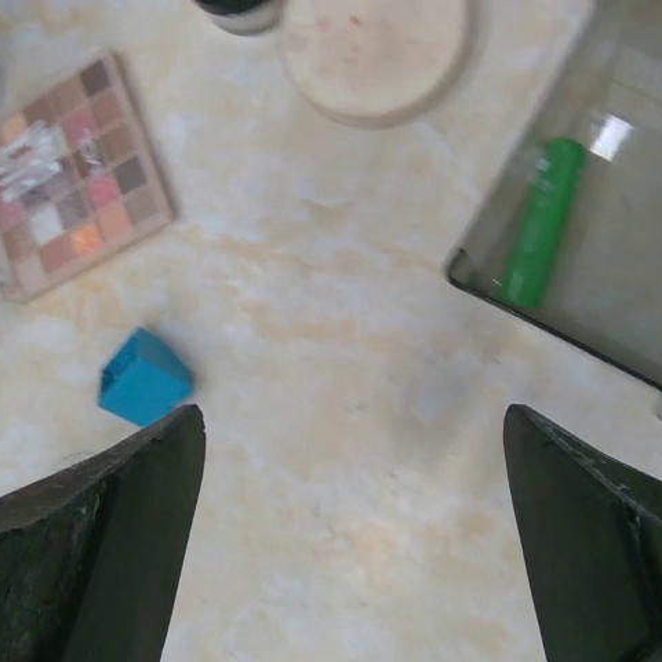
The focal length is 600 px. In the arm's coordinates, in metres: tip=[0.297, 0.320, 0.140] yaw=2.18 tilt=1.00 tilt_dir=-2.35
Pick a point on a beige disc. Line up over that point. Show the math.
Beige disc: at (375, 51)
Going straight down, the gripper lands at: (431, 408)
Error right in the image ≈ -0.020 m
Error up in the image ≈ 0.159 m
Image right, in the arm's axes = (cos(yaw), sin(yaw)) = (cos(2.18), sin(2.18)) = (-0.572, 0.820)
Image up, in the arm's axes = (-sin(yaw), cos(yaw)) = (-0.820, -0.572)
Move = error right * image right + error up * image up = -0.020 * (-0.572, 0.820) + 0.159 * (-0.820, -0.572) = (-0.119, -0.107) m
New position = tip + move = (0.297, 0.320) + (-0.119, -0.107) = (0.178, 0.213) m
Distance to move = sqrt((-0.119)^2 + (-0.107)^2) = 0.160 m
Lined up to begin with (within 0.02 m)? 0.160 >= 0.02, so no
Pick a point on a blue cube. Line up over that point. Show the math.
Blue cube: at (144, 373)
Going straight down, the gripper lands at: (431, 408)
Error right in the image ≈ -0.126 m
Error up in the image ≈ 0.016 m
Image right, in the arm's axes = (cos(yaw), sin(yaw)) = (cos(2.18), sin(2.18)) = (-0.572, 0.820)
Image up, in the arm's axes = (-sin(yaw), cos(yaw)) = (-0.820, -0.572)
Move = error right * image right + error up * image up = -0.126 * (-0.572, 0.820) + 0.016 * (-0.820, -0.572) = (0.059, -0.112) m
New position = tip + move = (0.297, 0.320) + (0.059, -0.112) = (0.356, 0.208) m
Distance to move = sqrt(0.059^2 + (-0.112)^2) = 0.127 m
Lined up to begin with (within 0.02 m)? 0.127 >= 0.02, so no
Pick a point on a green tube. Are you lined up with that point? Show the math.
Green tube: at (562, 157)
Going straight down, the gripper lands at: (431, 408)
Error right in the image ≈ 0.058 m
Error up in the image ≈ 0.099 m
Image right, in the arm's axes = (cos(yaw), sin(yaw)) = (cos(2.18), sin(2.18)) = (-0.572, 0.820)
Image up, in the arm's axes = (-sin(yaw), cos(yaw)) = (-0.820, -0.572)
Move = error right * image right + error up * image up = 0.058 * (-0.572, 0.820) + 0.099 * (-0.820, -0.572) = (-0.114, -0.009) m
New position = tip + move = (0.297, 0.320) + (-0.114, -0.009) = (0.183, 0.311) m
Distance to move = sqrt((-0.114)^2 + (-0.009)^2) = 0.114 m
Lined up (within 0.02 m)? 0.114 >= 0.02, so no
